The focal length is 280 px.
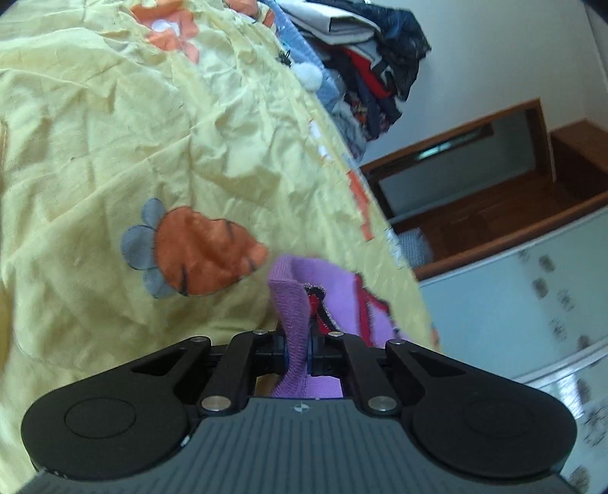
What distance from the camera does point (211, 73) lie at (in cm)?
19.5

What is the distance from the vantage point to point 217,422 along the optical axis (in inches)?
2.08

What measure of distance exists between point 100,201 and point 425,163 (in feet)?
13.13

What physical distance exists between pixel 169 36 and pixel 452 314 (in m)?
1.54

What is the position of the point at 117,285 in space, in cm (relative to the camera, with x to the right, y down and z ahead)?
(-7.3, 1.2, 9.5)

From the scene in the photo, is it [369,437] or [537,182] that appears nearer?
[369,437]

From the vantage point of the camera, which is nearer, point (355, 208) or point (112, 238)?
point (112, 238)

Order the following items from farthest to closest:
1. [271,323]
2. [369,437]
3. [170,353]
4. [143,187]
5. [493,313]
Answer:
[493,313], [271,323], [143,187], [170,353], [369,437]

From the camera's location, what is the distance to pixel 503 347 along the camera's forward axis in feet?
3.27

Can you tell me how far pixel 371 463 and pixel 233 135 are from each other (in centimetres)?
21.2

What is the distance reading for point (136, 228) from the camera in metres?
0.11

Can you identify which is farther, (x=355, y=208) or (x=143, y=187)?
(x=355, y=208)

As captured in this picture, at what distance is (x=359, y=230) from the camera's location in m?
0.42

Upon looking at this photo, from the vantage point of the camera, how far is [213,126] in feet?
0.57

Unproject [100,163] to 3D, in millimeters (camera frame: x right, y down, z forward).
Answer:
(-88, -40, 97)

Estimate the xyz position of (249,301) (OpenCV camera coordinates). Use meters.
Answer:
(-0.030, 0.027, 0.161)

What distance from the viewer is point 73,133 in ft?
0.28

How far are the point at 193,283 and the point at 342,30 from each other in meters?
1.63

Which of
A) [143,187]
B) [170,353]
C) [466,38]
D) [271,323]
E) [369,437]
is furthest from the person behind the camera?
[466,38]

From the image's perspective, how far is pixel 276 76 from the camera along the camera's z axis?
32.8cm

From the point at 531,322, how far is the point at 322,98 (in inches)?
50.91

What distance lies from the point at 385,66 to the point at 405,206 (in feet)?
8.88

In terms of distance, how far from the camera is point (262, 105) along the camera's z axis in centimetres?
26.0
